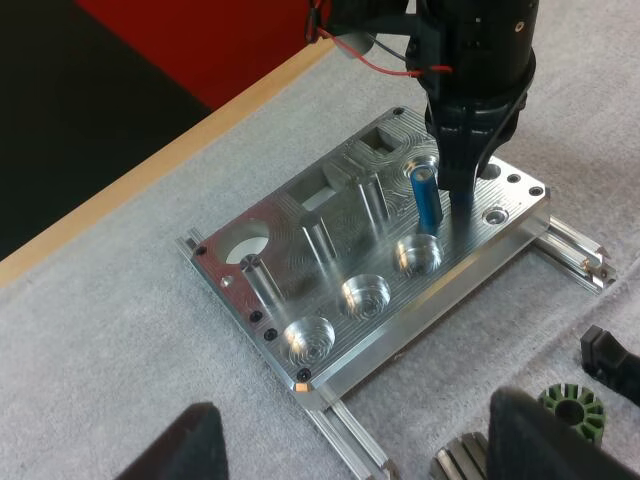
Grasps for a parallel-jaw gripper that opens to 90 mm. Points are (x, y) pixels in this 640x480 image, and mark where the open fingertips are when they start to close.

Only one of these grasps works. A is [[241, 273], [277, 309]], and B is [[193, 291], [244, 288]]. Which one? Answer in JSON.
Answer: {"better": "A", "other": "finger_hits_object"}

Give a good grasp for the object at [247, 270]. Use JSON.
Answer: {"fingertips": [[242, 301], [286, 273]]}

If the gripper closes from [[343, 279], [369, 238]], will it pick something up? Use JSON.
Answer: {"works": false, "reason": "misses"}

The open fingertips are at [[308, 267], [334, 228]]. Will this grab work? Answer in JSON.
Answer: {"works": true}

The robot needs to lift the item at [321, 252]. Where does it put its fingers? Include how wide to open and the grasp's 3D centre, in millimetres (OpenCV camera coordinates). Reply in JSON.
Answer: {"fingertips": [[297, 256], [345, 236]], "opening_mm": 38, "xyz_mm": [-8, -3, 454]}

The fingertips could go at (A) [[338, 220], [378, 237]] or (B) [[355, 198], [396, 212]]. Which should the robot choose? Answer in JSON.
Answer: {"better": "B", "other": "slips"}

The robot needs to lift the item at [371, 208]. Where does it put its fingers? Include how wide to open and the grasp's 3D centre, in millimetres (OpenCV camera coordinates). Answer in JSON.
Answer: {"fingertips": [[355, 207], [395, 207]], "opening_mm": 32, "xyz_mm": [33, -34, 467]}

